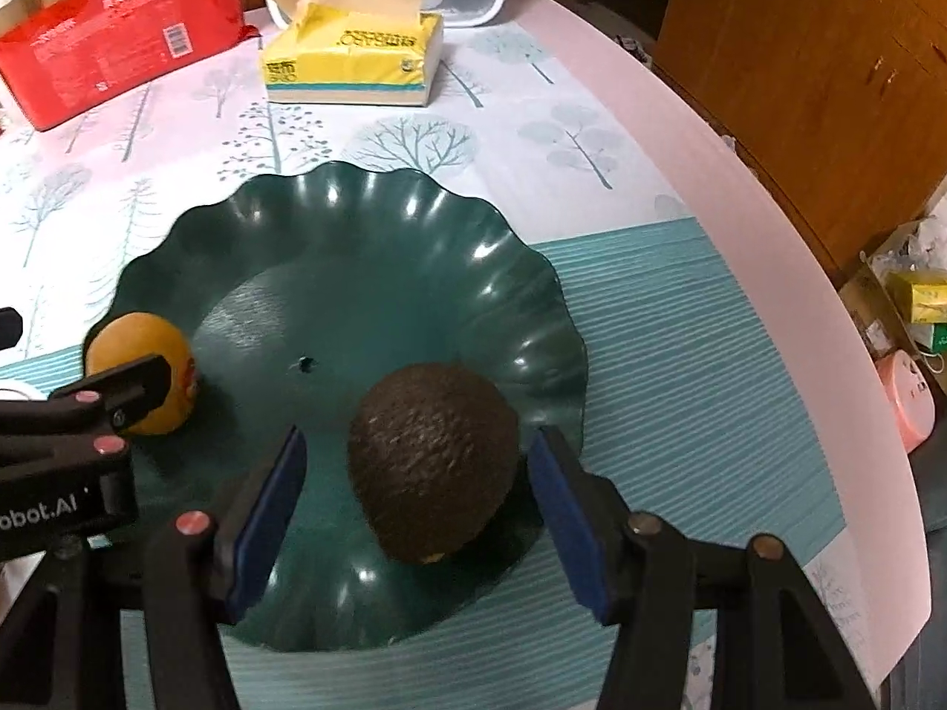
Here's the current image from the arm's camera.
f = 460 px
In terms of distance from the viewer, the green plate at pixel (359, 274) is, compared with the avocado, farther.
Vertical direction of the avocado from the green plate at pixel (359, 274) in the frame: down
